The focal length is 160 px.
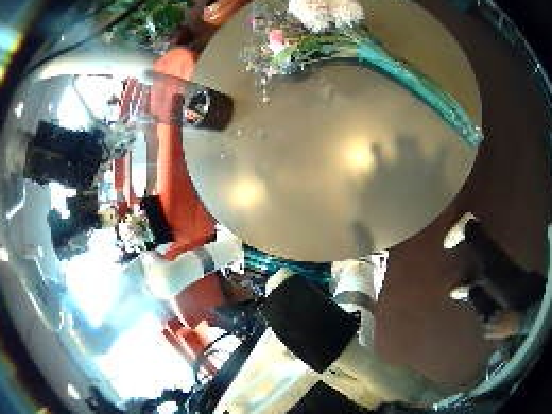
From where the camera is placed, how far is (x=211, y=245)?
521 millimetres

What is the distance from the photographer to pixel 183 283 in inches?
15.62

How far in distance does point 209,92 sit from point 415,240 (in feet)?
3.994

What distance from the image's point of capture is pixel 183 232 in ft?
3.669

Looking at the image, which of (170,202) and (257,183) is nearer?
(257,183)

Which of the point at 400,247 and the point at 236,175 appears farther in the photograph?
the point at 400,247

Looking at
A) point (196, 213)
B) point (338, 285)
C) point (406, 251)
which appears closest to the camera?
point (338, 285)

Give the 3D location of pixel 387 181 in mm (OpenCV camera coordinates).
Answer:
(204, -47, 253)

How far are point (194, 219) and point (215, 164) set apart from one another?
2.805 ft

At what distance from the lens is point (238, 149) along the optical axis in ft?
1.368

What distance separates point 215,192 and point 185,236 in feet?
2.877

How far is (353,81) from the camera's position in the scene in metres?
0.247

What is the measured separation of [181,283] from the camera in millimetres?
390

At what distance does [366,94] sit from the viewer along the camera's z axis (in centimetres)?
24.2

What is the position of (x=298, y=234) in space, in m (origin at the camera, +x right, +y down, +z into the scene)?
(0.051, 0.064, 0.366)

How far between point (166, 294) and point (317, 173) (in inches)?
19.74

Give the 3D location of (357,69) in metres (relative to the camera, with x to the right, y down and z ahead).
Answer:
(0.164, -0.284, 0.235)

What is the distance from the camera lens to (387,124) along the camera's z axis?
0.234 m

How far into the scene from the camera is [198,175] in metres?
0.528

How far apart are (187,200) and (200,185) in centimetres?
64.4

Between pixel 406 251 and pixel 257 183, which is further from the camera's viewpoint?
pixel 406 251

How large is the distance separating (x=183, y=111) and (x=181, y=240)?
106.8cm

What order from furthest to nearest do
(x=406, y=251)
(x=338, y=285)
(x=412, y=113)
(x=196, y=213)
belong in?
1. (x=196, y=213)
2. (x=406, y=251)
3. (x=338, y=285)
4. (x=412, y=113)
